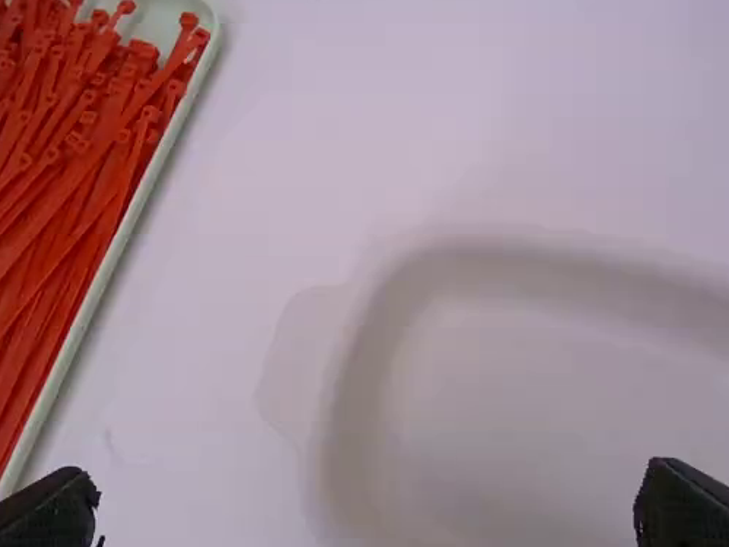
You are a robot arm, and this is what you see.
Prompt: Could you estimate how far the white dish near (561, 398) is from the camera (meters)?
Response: 0.238 m

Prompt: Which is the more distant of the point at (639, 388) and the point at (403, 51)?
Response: the point at (403, 51)

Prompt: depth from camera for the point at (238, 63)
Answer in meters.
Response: 0.336 m

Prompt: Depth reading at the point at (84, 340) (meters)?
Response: 0.284 m

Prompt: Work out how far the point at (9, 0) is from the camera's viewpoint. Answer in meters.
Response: 0.379 m

